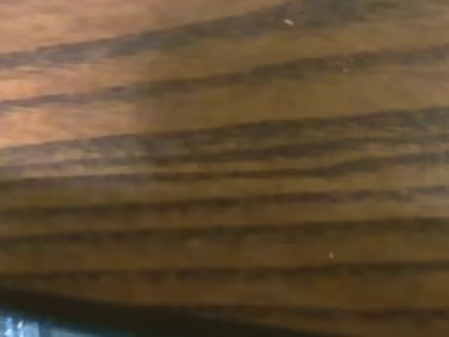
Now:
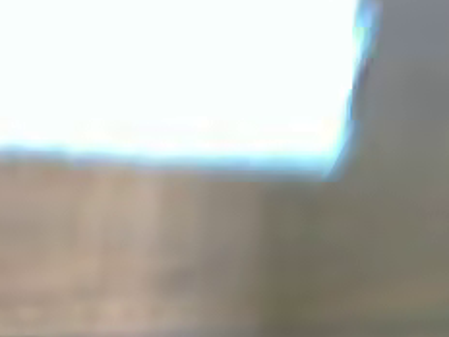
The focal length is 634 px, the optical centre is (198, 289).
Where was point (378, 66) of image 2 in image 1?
out of view
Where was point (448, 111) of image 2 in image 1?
out of view
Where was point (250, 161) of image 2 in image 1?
out of view
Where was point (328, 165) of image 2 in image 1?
out of view
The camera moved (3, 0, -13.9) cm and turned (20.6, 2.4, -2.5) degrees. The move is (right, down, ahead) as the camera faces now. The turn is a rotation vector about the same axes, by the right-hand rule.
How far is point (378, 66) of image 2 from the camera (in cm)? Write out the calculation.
Match in image 1: out of view, so can't triangulate
Depth by eye: about 28.2 cm
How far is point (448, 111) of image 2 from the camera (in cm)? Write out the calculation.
Match in image 1: out of view, so can't triangulate
Depth by eye: about 27.4 cm
